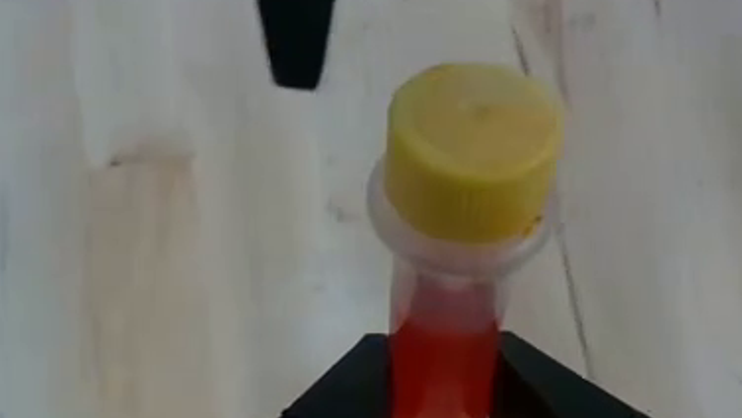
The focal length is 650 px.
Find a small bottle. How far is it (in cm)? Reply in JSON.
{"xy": [462, 176], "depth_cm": 5.5}
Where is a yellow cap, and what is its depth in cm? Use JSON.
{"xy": [476, 115], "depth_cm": 5.8}
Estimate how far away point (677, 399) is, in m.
0.225
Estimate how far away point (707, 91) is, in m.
0.240
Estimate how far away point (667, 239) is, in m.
0.233
